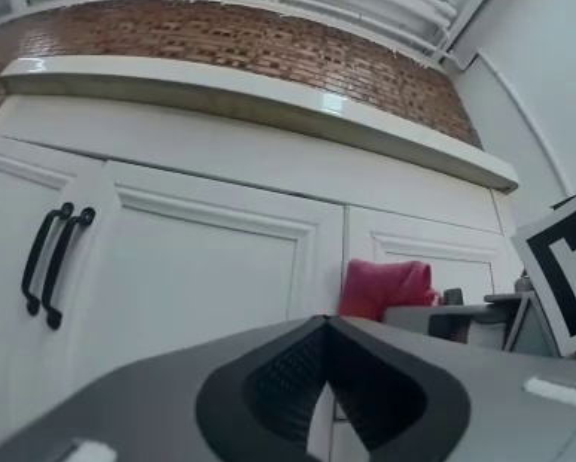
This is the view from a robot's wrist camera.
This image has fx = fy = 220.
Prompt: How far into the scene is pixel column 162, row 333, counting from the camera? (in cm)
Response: 18.7

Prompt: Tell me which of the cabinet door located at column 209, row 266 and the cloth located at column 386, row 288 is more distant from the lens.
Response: cabinet door

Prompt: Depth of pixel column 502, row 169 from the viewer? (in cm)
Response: 28.4

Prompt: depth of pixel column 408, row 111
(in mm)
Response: 1121

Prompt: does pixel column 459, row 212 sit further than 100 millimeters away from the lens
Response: yes

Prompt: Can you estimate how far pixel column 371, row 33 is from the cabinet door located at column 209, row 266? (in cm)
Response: 225.7

